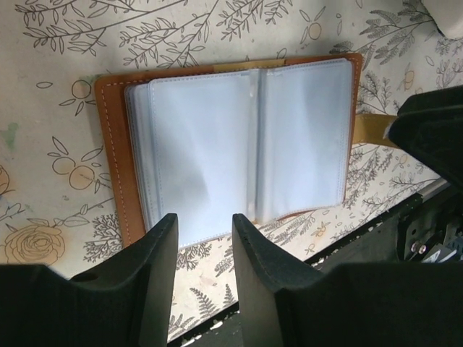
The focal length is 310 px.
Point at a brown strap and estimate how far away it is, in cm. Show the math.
Location: (372, 124)
Edge pixels: (374, 143), (377, 114)
Size in the image = sqrt((377 - 374)^2 + (143 - 114)^2) = 29 px
True size ≈ 2.0 cm
Distance = focal length * true size / size in the image = 310 * 2.0 / 29 = 21.4 cm
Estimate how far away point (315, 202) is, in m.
0.21
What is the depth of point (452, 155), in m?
0.13
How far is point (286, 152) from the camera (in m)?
0.19
